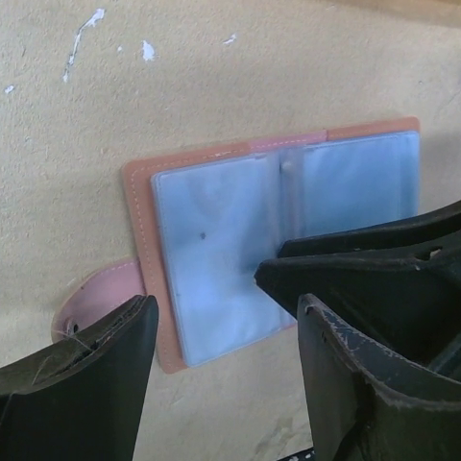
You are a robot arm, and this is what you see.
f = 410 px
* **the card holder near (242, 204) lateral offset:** 0.6 cm to the right.
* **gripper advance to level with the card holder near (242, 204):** 6.1 cm.
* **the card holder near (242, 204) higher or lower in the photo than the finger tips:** Higher.
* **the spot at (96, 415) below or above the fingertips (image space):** Below.
